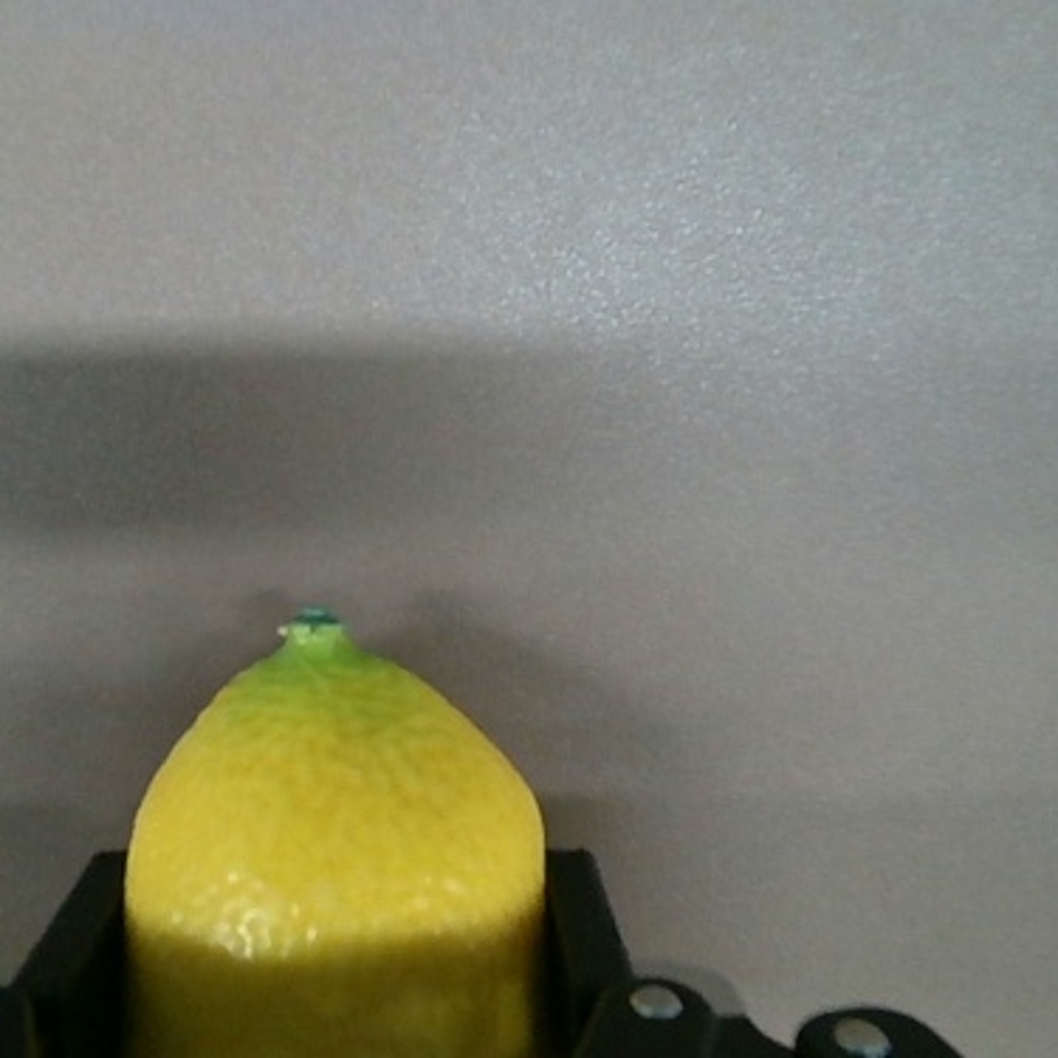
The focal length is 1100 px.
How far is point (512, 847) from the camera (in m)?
0.14
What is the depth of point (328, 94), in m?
0.16
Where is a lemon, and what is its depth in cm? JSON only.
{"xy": [337, 844], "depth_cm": 12.9}
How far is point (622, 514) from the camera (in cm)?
17.1
